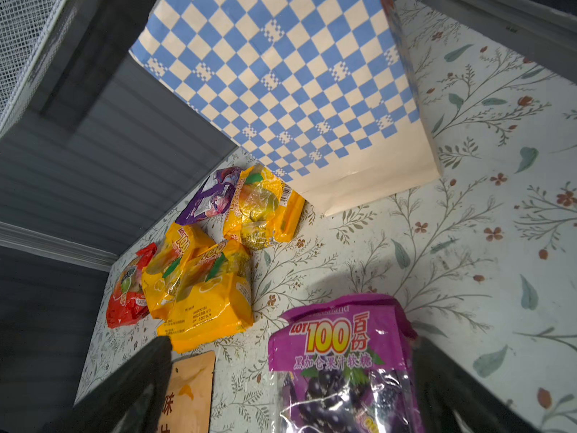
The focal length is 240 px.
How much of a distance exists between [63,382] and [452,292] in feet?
3.18

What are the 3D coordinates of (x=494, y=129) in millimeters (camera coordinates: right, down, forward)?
(224, -89, 259)

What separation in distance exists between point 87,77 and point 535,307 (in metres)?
0.74

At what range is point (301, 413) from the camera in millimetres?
211

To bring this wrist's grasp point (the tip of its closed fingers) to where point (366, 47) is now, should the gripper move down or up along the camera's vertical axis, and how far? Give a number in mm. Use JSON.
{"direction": "up", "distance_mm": 154}

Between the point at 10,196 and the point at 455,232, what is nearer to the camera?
the point at 455,232

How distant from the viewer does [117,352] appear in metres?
0.61

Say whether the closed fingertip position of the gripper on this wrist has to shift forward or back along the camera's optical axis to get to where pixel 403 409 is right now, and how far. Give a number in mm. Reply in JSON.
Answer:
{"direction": "forward", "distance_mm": 81}

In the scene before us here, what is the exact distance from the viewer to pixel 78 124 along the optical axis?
547 mm

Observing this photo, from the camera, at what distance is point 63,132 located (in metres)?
0.55

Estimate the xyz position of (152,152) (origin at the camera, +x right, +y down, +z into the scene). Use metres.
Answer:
(-0.356, -0.157, 0.635)

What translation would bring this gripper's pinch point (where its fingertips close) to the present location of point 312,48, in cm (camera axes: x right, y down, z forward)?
(1.6, -15.5, 6.7)

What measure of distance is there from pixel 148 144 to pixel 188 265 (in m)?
0.35

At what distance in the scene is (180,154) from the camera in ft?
2.15

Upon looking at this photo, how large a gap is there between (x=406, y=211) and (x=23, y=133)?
789 mm

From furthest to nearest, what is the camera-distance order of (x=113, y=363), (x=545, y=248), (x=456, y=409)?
(x=113, y=363) > (x=545, y=248) > (x=456, y=409)

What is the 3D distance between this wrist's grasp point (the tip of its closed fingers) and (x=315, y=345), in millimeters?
146

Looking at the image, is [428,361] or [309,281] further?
[309,281]

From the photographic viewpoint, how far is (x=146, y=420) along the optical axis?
0.264 ft

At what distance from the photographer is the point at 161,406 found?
86 mm

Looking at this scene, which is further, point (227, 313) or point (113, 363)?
point (113, 363)

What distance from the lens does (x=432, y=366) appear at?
0.280 feet

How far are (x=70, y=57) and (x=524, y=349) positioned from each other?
0.75m

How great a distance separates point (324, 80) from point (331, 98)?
0.053 ft

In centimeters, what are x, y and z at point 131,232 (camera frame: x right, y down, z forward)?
(-54.3, 5.1, 84.5)

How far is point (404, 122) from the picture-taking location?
0.676ft

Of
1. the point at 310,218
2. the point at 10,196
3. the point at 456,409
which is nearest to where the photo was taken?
the point at 456,409
